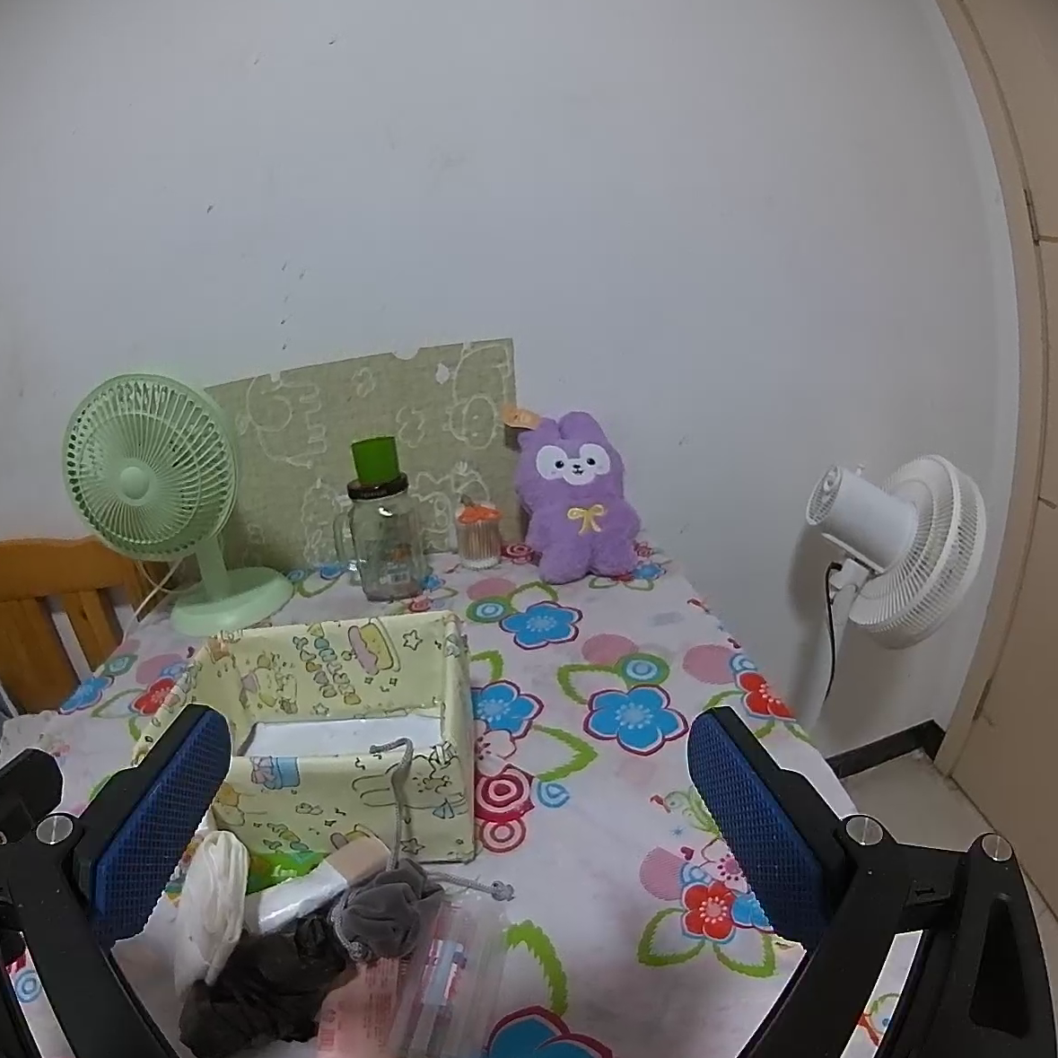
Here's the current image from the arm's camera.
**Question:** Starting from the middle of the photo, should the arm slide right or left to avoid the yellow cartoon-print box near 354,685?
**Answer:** Right.

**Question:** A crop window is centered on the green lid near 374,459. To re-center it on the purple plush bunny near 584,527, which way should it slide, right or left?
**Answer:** Right.

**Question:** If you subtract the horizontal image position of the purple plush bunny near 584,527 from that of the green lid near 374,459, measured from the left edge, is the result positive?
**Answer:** No.

